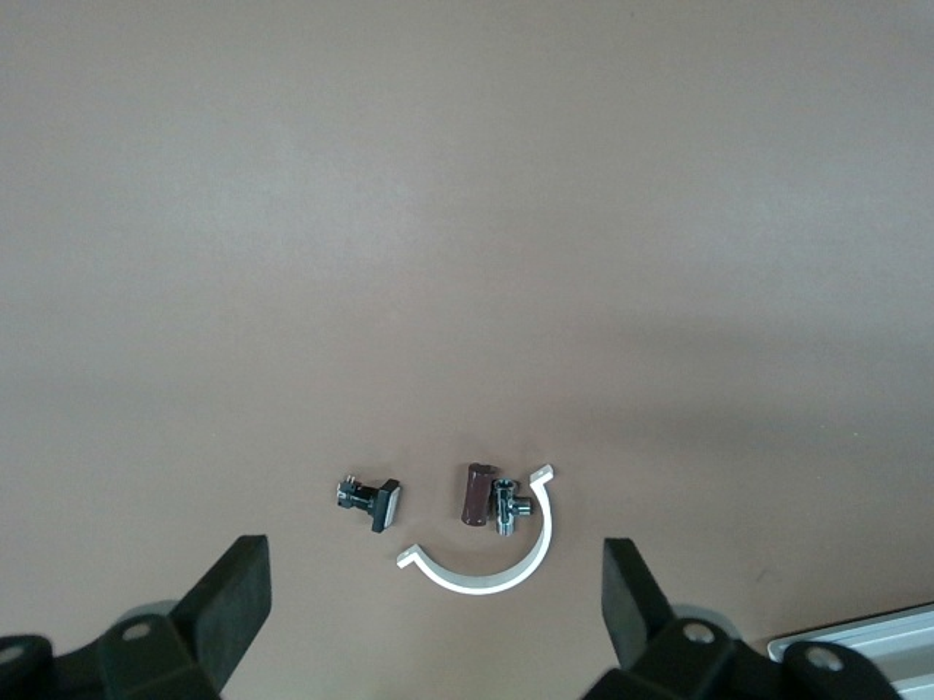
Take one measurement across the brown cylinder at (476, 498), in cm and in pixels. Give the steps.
Real size: about 6.5 cm
Opposite edges: (471, 525), (483, 465)
Size in pixels = sqrt((483 - 471)^2 + (525 - 465)^2) = 61 px
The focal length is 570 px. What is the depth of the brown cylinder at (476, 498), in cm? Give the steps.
Distance from the camera = focal length * real size / size in pixels = 570 * 6.5 / 61 = 60.7 cm
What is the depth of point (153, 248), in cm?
59.2
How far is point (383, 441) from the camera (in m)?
0.617
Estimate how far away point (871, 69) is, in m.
0.534
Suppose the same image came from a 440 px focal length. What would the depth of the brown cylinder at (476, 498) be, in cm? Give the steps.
Distance from the camera = focal length * real size / size in pixels = 440 * 6.5 / 61 = 46.9 cm
